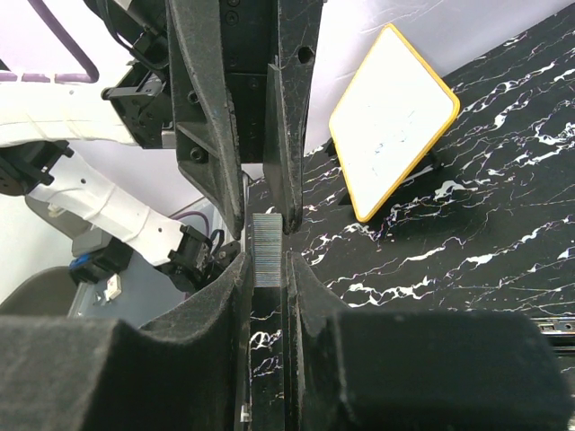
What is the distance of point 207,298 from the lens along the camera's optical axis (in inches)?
3.61

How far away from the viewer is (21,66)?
2.159 feet

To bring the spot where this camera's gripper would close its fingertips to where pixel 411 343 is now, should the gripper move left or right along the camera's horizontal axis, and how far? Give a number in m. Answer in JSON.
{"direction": "right", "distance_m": 0.019}

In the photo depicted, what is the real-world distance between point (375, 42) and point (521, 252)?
42.9cm

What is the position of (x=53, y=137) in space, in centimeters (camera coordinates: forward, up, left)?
(35.4, 8.2, 23.7)

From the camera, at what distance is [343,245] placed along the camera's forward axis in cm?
55.3

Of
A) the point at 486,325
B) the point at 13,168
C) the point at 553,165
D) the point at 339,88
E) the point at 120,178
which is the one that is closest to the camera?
the point at 486,325

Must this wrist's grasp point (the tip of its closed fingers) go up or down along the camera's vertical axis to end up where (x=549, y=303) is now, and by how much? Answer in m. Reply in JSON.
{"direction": "down", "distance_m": 0.070}

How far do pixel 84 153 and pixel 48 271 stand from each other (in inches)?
21.33

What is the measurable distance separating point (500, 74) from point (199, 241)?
569mm

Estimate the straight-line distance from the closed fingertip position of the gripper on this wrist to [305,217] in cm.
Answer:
49.3

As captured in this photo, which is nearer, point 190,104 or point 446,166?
point 190,104

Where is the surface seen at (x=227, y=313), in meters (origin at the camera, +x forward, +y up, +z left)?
(0.082, -0.022, 0.014)

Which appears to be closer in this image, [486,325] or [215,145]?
[486,325]

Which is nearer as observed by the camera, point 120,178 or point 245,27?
point 245,27

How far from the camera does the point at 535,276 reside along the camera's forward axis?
381 mm

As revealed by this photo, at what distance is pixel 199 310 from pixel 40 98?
0.339 metres

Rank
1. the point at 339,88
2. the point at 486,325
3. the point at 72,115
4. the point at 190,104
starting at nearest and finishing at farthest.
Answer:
the point at 486,325 → the point at 190,104 → the point at 72,115 → the point at 339,88

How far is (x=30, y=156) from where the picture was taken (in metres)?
0.404

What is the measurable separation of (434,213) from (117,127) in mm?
410

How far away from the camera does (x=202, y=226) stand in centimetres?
81.8

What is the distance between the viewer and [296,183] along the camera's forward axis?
144 mm

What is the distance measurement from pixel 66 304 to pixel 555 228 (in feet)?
4.063

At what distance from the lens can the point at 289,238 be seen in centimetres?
63.1

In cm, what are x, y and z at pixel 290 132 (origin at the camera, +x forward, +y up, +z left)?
(15.1, 3.7, -0.1)

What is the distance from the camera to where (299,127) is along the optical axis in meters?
0.153

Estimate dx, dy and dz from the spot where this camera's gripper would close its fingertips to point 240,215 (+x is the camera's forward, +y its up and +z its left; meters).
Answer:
(-0.010, 0.018, 0.011)
